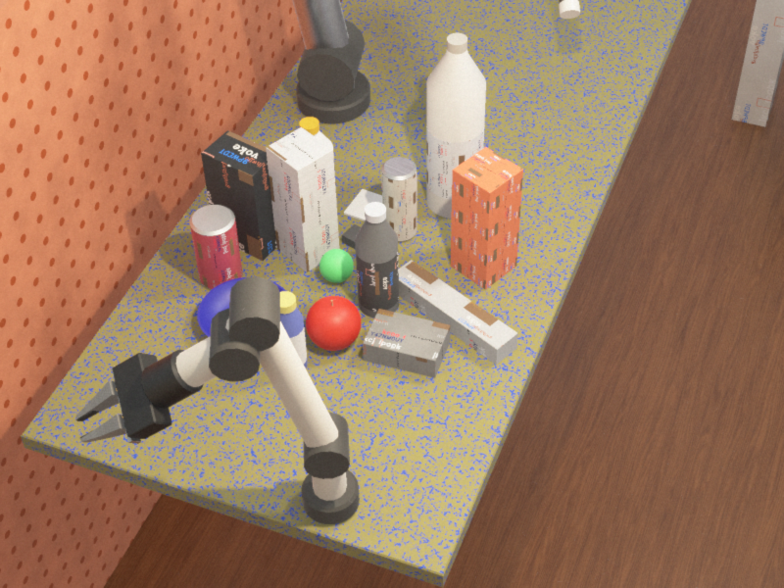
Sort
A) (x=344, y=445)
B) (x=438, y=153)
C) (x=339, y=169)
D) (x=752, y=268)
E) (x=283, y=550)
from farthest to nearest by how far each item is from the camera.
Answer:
(x=752, y=268) → (x=283, y=550) → (x=339, y=169) → (x=438, y=153) → (x=344, y=445)

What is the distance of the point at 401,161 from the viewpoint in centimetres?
200.9

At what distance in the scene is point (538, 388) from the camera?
3017 millimetres

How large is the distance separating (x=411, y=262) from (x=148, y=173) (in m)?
0.640

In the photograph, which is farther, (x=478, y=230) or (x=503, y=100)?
(x=503, y=100)

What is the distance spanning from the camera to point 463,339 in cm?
193.0

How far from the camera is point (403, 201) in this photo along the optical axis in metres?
2.016

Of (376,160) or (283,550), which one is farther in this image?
(283,550)

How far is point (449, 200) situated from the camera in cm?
208.9

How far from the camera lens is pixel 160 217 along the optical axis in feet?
8.177

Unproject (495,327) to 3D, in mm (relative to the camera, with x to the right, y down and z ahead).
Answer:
(148, 48, 1905)

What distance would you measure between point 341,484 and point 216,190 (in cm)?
54.7

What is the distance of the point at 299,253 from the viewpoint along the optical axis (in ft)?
6.632

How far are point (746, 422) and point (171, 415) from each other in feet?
5.058

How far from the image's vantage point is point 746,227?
132.66 inches

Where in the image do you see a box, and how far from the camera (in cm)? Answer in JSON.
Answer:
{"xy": [456, 313], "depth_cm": 192.6}

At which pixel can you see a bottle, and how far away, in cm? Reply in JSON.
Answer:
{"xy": [376, 263], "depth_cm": 188.6}

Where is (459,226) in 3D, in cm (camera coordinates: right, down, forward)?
(9.9, -9.9, 196.5)

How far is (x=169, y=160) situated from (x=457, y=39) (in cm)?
75.3
